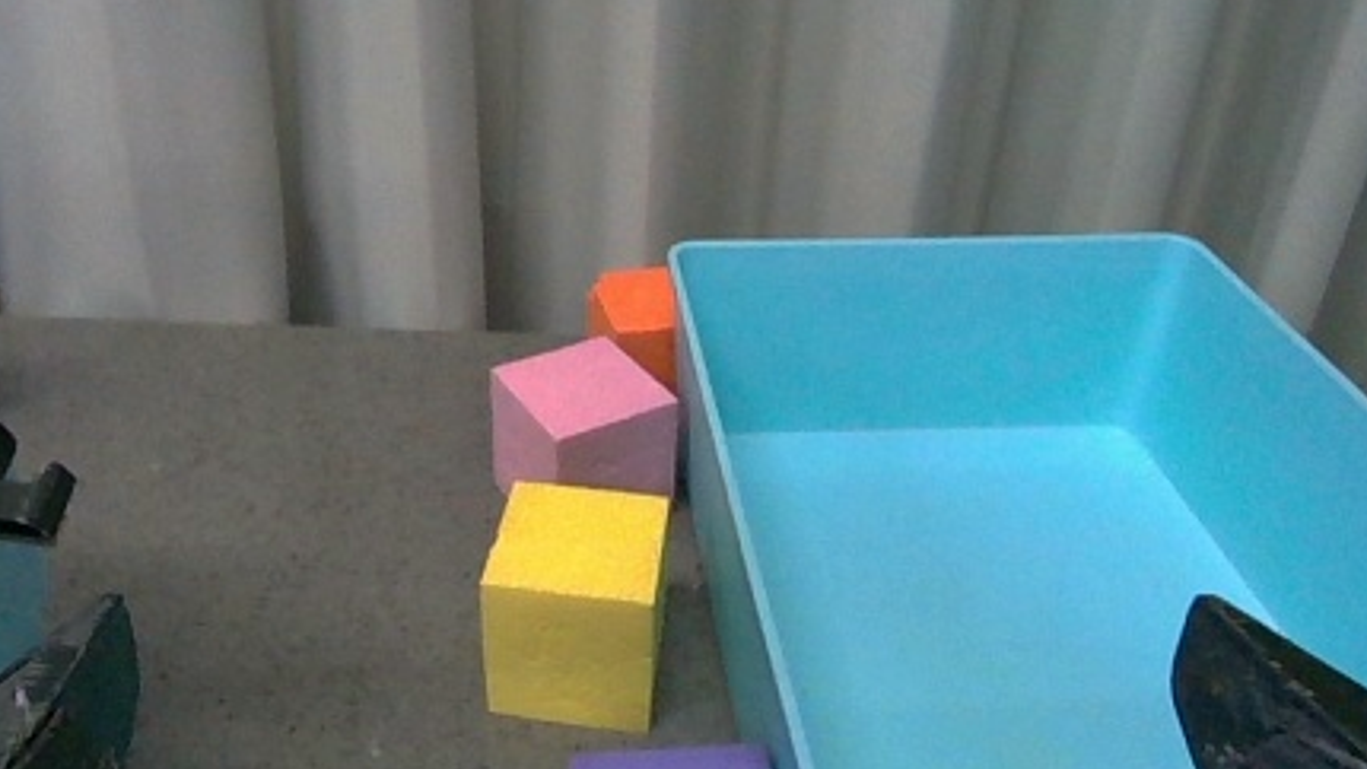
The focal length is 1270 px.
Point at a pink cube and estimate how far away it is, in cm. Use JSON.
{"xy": [577, 417], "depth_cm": 51.1}
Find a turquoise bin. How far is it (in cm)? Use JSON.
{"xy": [980, 459], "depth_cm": 59.1}
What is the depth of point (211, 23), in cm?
63.0
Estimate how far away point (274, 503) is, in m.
0.568
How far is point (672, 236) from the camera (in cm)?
69.7
